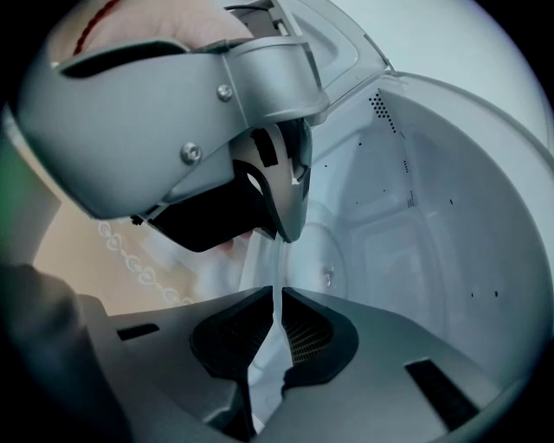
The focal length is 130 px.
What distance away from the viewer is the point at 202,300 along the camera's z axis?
117mm

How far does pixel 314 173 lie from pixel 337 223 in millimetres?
133

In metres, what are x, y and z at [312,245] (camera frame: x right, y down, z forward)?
(0.057, 0.036, 0.209)

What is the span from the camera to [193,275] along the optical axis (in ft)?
0.398

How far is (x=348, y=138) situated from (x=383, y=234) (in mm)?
235

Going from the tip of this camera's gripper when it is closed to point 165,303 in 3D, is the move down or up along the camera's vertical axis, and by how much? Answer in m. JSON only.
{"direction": "down", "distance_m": 0.026}

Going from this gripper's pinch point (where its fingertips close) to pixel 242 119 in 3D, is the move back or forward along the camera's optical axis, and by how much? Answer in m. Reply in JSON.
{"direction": "back", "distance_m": 0.059}

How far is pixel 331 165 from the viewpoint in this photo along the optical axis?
19.7 cm

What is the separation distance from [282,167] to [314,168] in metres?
0.136

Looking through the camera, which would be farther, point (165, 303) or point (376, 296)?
point (376, 296)

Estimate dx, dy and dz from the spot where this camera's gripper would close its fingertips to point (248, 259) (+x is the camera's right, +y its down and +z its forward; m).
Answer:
(-0.027, -0.013, 0.037)

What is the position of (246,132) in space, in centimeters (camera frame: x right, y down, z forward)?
(-1.9, -5.5, 6.9)

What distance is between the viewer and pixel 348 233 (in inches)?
12.08

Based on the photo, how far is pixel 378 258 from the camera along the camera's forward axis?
0.809ft

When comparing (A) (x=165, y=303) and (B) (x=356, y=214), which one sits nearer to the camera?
(A) (x=165, y=303)

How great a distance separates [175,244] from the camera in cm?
11.9

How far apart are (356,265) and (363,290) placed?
5.9cm

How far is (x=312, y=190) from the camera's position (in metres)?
0.233

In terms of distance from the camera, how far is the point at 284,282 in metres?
0.145

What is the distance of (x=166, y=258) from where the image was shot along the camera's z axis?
0.360ft

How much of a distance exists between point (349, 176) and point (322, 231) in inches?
4.46

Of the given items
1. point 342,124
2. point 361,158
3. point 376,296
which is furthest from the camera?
point 376,296

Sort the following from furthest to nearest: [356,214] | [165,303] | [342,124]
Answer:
[356,214], [342,124], [165,303]

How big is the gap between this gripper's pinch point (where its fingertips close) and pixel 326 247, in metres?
0.157

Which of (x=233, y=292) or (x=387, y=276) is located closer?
(x=233, y=292)

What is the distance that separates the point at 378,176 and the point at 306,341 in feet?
0.860

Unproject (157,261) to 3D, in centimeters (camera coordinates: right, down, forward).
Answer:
(-12.2, 3.9, 10.3)
